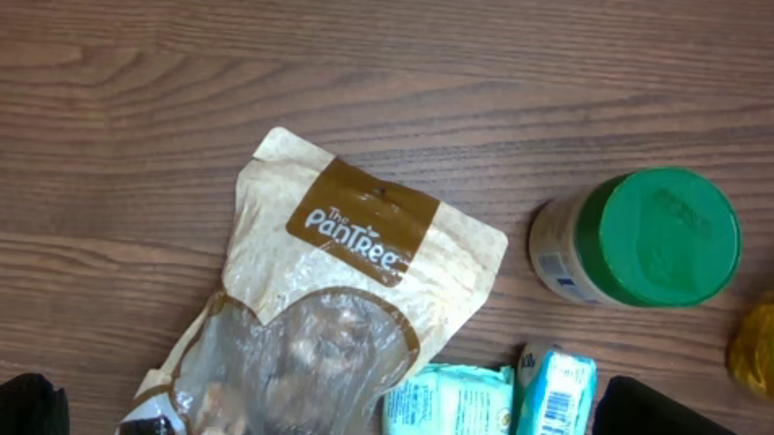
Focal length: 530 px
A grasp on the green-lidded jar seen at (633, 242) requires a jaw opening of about 2.4 in.
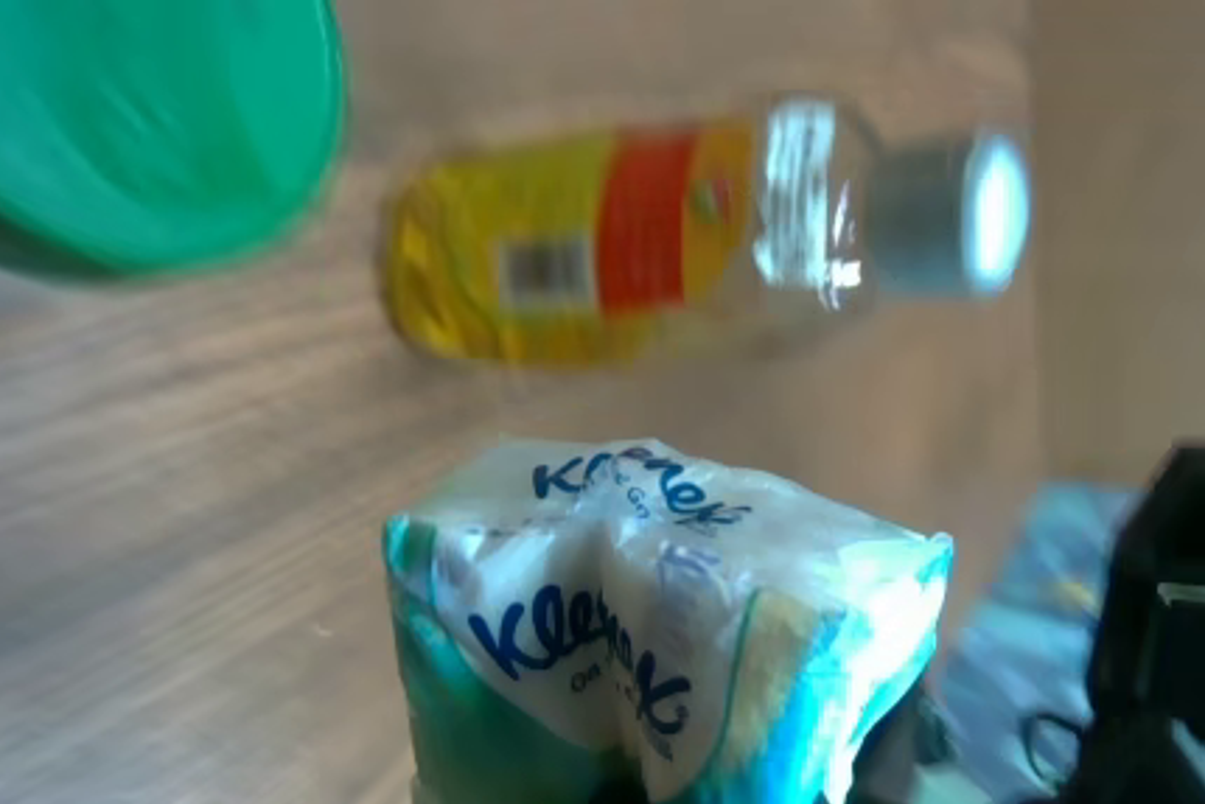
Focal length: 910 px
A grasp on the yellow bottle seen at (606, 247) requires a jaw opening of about 2.0 in.
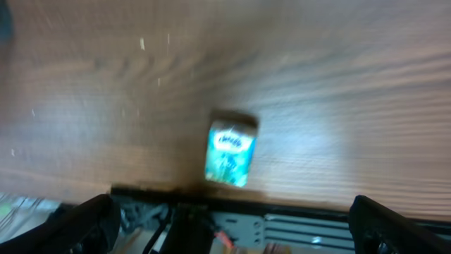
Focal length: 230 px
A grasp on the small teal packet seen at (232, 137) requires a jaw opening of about 2.0 in.
